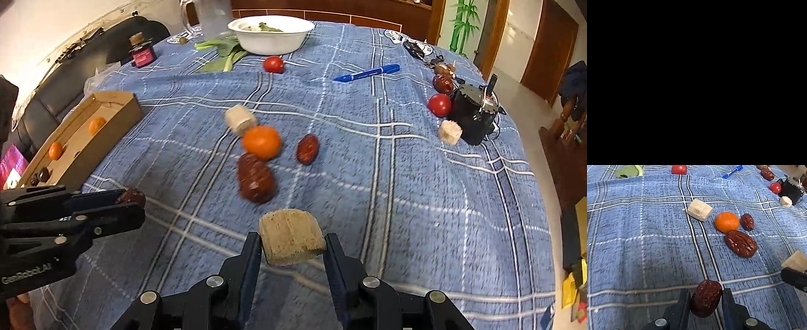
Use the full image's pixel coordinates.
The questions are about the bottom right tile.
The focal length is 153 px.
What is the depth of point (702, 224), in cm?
21.8
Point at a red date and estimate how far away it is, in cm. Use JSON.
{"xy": [706, 301], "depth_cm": 10.9}
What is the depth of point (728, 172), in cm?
33.5
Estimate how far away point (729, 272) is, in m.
0.183
